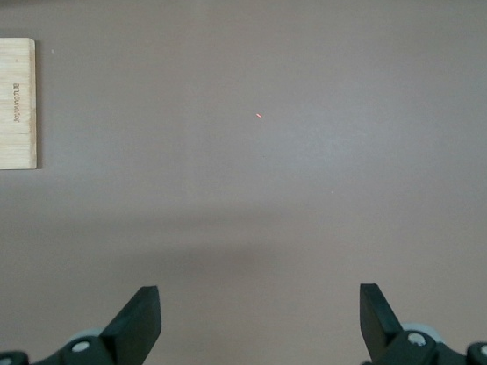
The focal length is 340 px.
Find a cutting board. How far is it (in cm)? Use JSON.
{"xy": [18, 128], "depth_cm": 60.7}
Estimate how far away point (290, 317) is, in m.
0.627
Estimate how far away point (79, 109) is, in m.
0.625
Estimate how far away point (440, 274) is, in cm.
62.9
